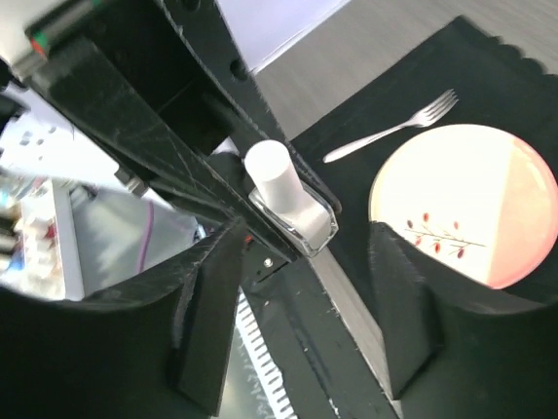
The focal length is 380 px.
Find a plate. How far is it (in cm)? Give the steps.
Pixel: (465, 192)
Opposite edges: (393, 153), (554, 240)
Size in the image = sqrt((554 - 393)^2 + (240 - 153)^2) = 183 px
True size ≈ 20.5 cm
Distance = focal length * true size / size in the image = 380 * 20.5 / 183 = 42.6 cm
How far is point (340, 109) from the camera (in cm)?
57.2
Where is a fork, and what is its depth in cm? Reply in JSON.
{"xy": [429, 114], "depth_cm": 51.2}
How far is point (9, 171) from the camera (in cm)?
40.5
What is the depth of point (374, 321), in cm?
44.1
